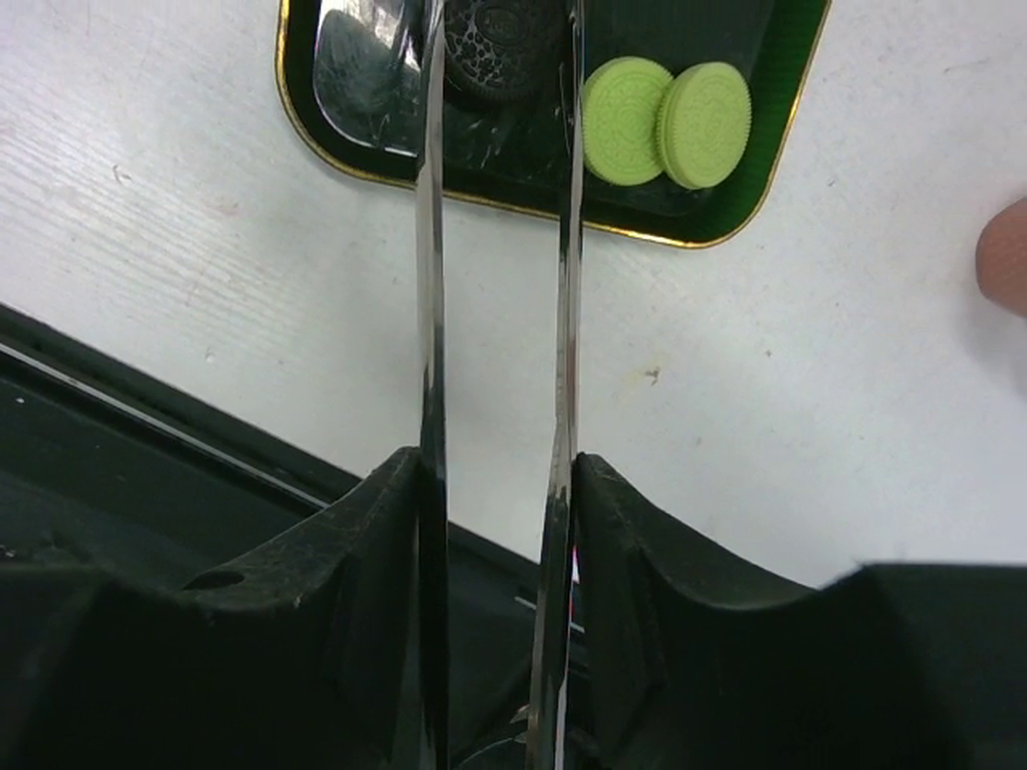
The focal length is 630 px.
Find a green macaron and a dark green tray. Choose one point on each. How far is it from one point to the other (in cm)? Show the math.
Green macaron: at (621, 97), depth ≈ 22.7 cm
Dark green tray: at (347, 52), depth ≈ 20.7 cm
Offset in the image plane ≈ 9.4 cm
Depth offset = 22.7 - 20.7 = 2.0 cm
Distance = √(offset in the image plane² + depth offset²) = √(9.4² + 2.0²) = 9.6 cm
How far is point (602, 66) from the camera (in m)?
0.23
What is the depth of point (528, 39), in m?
0.18
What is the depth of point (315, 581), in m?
0.07
